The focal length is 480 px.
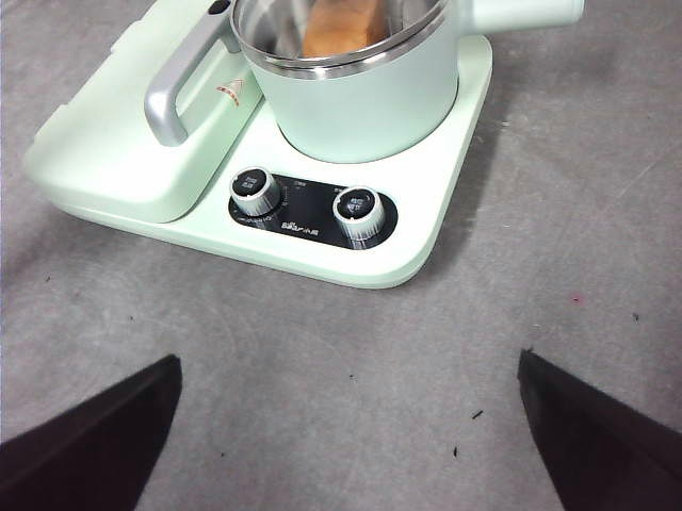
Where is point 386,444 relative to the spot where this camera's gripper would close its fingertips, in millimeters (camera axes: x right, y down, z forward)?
(23, 94, 189)

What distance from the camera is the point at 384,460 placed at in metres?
0.308

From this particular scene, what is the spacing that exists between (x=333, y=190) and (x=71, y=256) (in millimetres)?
276

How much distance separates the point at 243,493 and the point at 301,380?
8.0 centimetres

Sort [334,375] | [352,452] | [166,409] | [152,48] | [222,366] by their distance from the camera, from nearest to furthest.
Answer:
[166,409]
[352,452]
[334,375]
[222,366]
[152,48]

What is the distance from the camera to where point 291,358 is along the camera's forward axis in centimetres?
35.7

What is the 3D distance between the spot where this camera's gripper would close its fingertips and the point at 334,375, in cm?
22.8

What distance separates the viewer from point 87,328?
1.347 feet

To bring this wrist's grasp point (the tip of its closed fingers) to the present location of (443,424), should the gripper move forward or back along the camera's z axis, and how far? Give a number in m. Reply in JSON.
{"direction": "forward", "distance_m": 0.188}

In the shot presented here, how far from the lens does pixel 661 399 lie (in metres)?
0.292

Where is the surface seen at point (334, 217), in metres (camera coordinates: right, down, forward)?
(-0.011, -0.026, 0.344)

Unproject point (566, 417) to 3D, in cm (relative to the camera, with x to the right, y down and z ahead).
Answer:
(4.4, 3.3, 9.8)

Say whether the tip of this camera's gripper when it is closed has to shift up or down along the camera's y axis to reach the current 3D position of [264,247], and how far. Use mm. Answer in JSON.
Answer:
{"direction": "up", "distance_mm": 34}

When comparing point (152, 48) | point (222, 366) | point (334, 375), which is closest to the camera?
point (334, 375)

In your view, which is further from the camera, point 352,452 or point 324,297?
point 324,297

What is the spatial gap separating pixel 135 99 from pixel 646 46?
46.0 cm

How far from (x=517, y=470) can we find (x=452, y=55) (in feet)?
0.910

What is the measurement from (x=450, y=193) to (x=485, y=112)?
0.451ft

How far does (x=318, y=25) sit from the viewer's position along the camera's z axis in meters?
0.328

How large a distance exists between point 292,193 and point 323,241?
0.174 feet

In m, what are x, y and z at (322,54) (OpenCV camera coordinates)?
(-0.018, -0.132, 0.319)

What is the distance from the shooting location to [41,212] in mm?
501

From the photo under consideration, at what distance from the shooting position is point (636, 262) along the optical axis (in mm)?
340

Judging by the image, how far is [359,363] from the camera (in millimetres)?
344

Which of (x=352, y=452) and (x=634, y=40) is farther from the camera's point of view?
(x=634, y=40)

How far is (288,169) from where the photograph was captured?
380 mm

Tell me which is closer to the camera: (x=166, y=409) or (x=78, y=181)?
(x=166, y=409)
